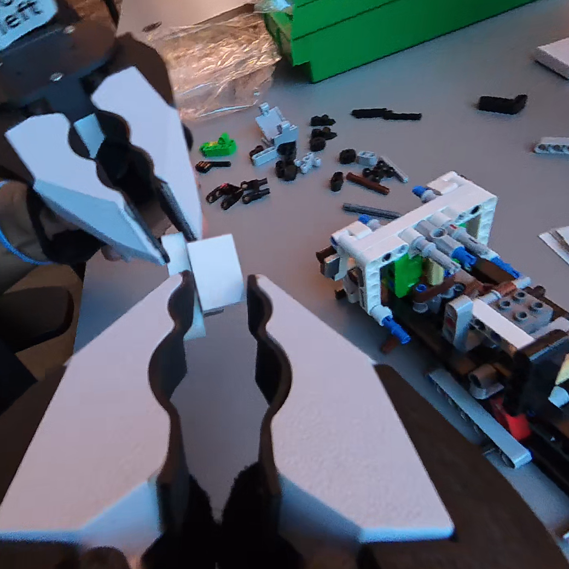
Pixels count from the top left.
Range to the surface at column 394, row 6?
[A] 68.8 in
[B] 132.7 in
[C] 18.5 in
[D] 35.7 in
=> C
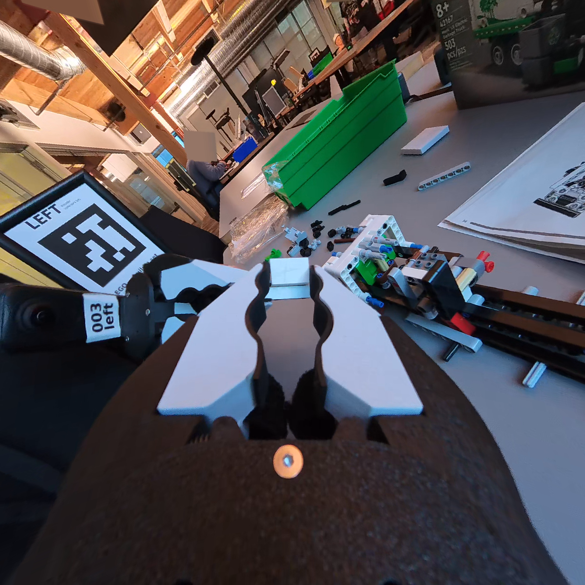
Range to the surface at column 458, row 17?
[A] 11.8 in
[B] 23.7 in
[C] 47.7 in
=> A
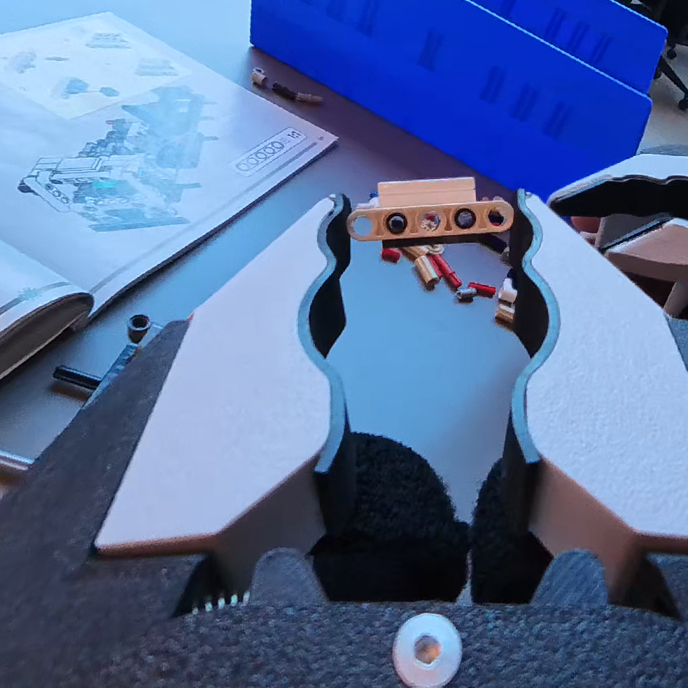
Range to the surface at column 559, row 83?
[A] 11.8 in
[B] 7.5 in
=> A
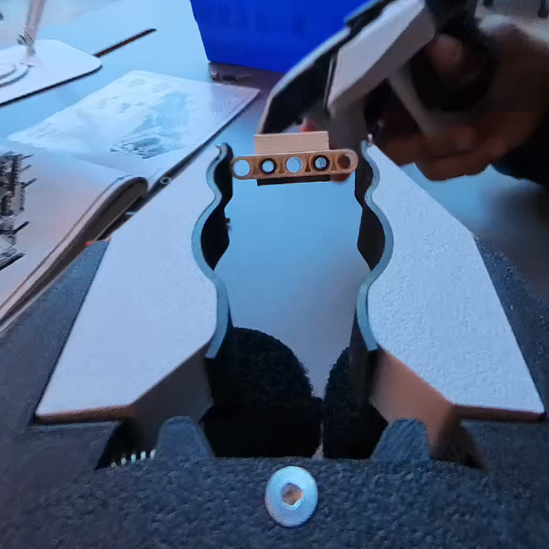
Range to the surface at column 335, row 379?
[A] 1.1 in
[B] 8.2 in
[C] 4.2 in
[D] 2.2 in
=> C
